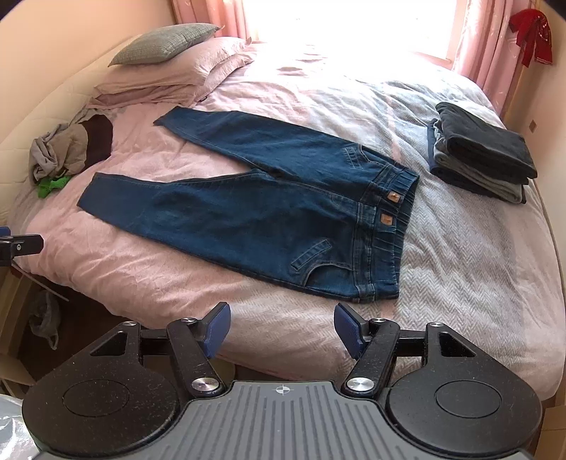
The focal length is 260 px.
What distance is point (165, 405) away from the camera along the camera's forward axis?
0.047m

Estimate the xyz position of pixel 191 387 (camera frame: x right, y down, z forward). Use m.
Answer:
(-0.023, 0.036, 0.057)

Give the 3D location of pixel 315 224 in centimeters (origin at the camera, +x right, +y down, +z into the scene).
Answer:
(6.2, -4.0, 50.1)

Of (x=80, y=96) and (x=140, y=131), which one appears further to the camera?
(x=80, y=96)

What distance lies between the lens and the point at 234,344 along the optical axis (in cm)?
42.3

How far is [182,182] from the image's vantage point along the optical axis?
60.1 centimetres

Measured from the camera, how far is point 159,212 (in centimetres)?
55.8

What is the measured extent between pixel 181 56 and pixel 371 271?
104.8 cm

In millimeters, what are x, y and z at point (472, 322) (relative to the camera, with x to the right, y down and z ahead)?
(333, 135, 362)

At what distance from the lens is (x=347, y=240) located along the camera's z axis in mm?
484

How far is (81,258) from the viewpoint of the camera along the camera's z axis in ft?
1.652

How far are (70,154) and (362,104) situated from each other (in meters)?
1.046

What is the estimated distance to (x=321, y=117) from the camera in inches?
28.92

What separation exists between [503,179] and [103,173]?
3.848 ft

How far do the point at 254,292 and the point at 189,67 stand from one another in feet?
2.843

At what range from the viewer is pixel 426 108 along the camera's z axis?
0.755 metres

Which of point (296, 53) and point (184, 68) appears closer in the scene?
point (184, 68)

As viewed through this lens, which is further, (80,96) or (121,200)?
(80,96)

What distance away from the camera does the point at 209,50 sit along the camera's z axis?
0.817 metres

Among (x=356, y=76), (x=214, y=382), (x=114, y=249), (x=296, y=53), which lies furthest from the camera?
(x=296, y=53)

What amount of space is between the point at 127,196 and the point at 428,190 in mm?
767

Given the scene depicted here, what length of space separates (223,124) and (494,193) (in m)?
0.811

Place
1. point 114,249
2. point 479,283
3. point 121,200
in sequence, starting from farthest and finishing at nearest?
point 121,200
point 114,249
point 479,283
